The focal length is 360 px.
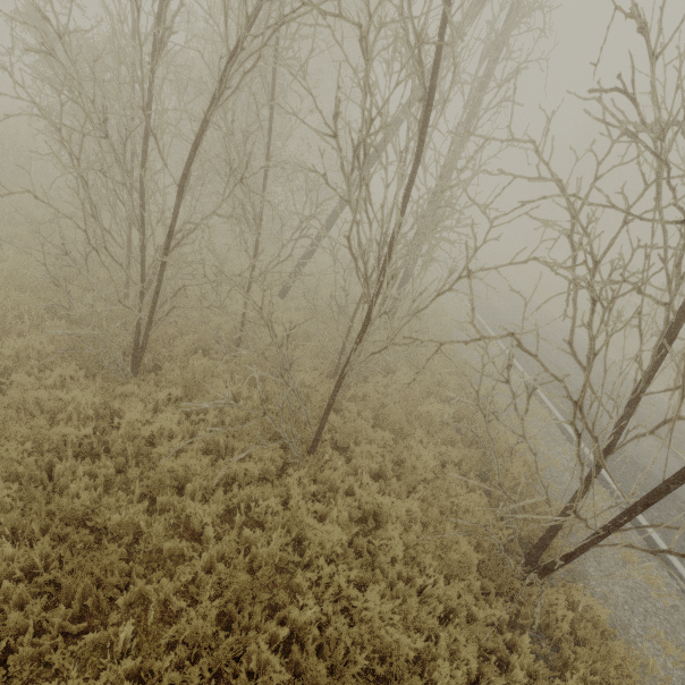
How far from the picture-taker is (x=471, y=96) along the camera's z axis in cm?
766

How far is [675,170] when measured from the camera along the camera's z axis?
34.2 metres

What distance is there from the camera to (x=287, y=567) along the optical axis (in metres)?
4.81

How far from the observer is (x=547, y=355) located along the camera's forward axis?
1461 cm

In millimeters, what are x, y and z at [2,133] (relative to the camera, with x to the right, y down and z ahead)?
(-13439, -8260, 14376)

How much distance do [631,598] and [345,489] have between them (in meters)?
5.03

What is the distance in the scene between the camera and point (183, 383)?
21.6 ft

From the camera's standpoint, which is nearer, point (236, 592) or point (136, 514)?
point (236, 592)

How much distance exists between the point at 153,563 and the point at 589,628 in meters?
5.54

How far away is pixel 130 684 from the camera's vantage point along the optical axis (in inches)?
125

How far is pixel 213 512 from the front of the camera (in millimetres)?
4864

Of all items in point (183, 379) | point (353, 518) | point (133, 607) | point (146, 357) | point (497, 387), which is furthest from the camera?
point (497, 387)

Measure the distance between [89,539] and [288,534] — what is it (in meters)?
2.40

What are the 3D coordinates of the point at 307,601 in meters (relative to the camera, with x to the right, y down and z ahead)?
(-0.40, 3.01, 4.15)

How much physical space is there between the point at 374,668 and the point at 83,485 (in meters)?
4.08

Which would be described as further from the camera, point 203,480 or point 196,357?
point 196,357

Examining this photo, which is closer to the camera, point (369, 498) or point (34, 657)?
point (34, 657)

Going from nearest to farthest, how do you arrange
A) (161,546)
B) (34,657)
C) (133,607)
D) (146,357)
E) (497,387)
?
1. (34,657)
2. (133,607)
3. (161,546)
4. (146,357)
5. (497,387)

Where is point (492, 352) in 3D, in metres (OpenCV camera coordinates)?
(5.66, 0.38, 13.71)

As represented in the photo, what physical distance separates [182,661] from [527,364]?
1298 centimetres

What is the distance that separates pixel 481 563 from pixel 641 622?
267 centimetres

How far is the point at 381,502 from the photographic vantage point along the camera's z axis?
5954mm
